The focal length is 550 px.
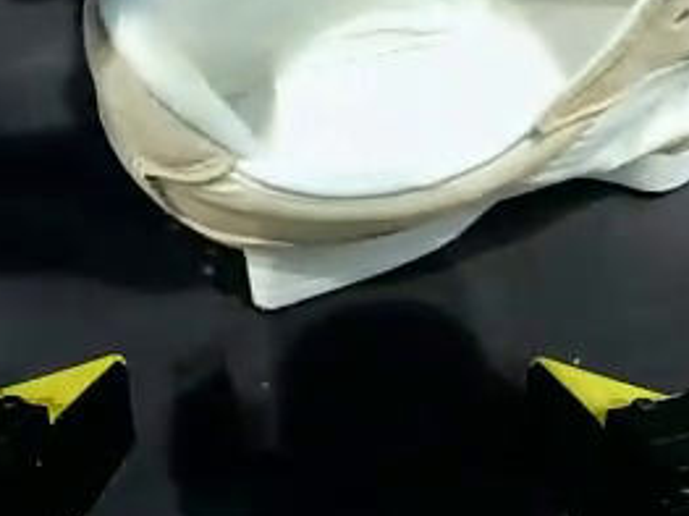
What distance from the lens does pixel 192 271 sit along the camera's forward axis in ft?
0.642

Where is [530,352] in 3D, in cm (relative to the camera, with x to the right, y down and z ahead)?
(6.5, 3.5, 18.5)

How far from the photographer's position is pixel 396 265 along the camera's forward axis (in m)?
0.185

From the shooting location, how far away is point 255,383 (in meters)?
0.190

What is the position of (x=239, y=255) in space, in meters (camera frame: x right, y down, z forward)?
(-0.037, -0.001, 0.195)

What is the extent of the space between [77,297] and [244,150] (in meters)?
0.137

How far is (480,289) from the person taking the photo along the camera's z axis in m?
0.188

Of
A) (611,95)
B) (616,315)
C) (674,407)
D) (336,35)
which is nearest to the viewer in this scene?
(674,407)

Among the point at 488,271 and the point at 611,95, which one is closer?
the point at 611,95

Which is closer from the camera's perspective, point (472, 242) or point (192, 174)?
point (192, 174)

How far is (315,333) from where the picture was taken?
0.625 feet

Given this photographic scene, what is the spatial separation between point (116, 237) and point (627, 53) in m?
0.181

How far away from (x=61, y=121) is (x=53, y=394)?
0.530 feet

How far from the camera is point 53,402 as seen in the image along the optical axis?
3.20 inches

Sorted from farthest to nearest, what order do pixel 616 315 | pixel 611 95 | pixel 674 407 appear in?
pixel 616 315 → pixel 611 95 → pixel 674 407

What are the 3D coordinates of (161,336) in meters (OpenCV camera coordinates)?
(-0.067, 0.030, 0.194)

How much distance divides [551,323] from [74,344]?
177mm

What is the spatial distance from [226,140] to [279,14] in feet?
0.205

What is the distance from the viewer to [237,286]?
194 mm

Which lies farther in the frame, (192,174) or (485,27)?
(485,27)

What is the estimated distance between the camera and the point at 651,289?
0.603ft

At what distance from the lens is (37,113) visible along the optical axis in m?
0.208
